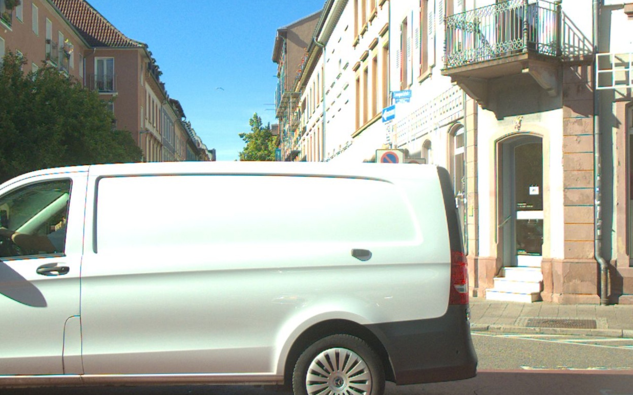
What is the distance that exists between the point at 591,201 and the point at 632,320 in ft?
8.96

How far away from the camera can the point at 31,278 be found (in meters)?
6.03

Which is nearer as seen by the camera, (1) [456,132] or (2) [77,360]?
(2) [77,360]

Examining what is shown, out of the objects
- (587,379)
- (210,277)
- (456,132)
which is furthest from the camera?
(456,132)

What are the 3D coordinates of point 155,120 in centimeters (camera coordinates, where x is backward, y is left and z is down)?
(-6572, 1285, -586)

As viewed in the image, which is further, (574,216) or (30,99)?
(30,99)

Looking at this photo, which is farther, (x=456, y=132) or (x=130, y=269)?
(x=456, y=132)

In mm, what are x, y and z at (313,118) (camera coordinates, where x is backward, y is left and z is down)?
(-54553, 244, -4955)

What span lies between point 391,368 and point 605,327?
23.9 ft

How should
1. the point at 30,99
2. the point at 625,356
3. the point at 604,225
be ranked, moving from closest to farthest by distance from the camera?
the point at 625,356 → the point at 604,225 → the point at 30,99

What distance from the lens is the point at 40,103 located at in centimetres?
2885

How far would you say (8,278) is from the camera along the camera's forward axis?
605cm

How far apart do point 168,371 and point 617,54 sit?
11593 mm

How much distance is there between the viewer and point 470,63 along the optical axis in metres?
15.5

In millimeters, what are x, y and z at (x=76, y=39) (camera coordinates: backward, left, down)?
(-50114, 14666, -9212)

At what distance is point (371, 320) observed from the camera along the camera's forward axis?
587 centimetres

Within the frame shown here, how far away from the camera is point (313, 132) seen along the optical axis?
54.5m

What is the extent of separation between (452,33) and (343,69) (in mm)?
22273

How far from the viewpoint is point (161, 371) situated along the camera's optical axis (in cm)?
603

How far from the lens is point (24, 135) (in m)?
27.6

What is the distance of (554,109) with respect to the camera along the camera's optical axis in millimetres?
15354

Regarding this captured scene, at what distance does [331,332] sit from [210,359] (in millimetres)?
891

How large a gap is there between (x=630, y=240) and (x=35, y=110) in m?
20.1
